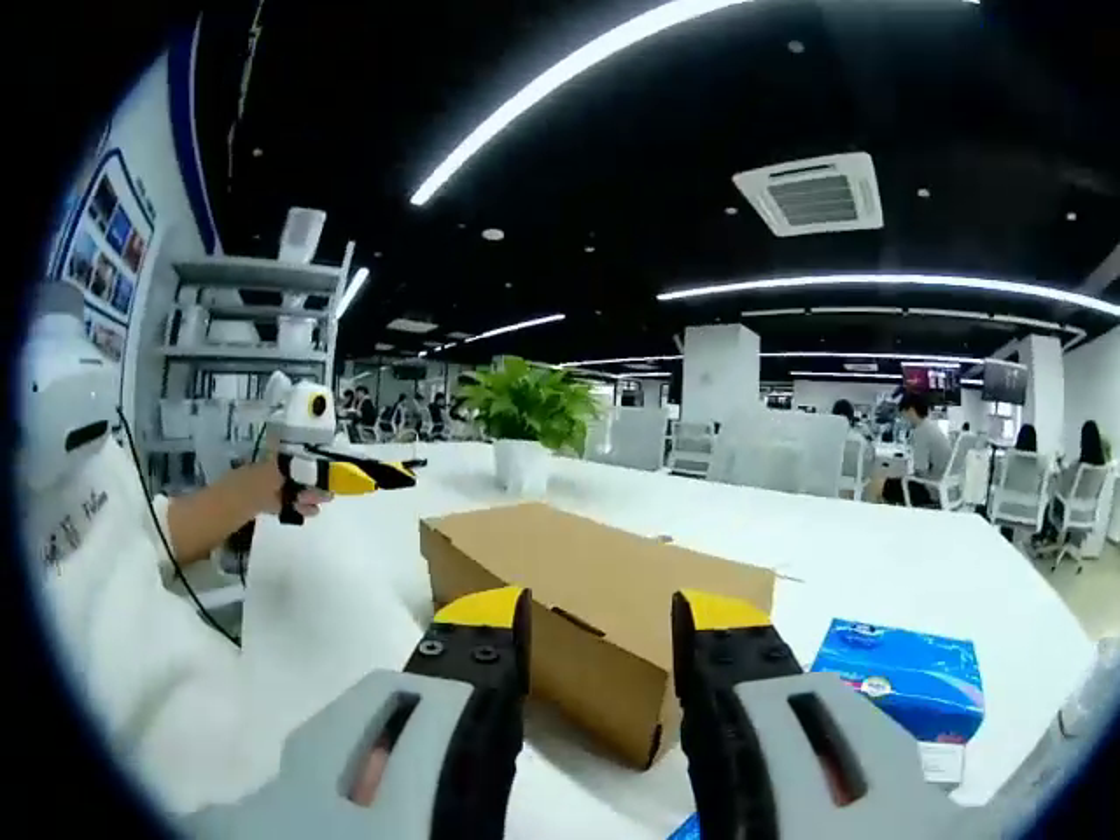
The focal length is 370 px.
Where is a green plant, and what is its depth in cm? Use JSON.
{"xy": [522, 401], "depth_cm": 86.9}
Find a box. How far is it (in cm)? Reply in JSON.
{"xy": [604, 581], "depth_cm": 24.4}
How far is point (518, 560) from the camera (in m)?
0.271
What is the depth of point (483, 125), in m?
1.539
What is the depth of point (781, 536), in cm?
59.2
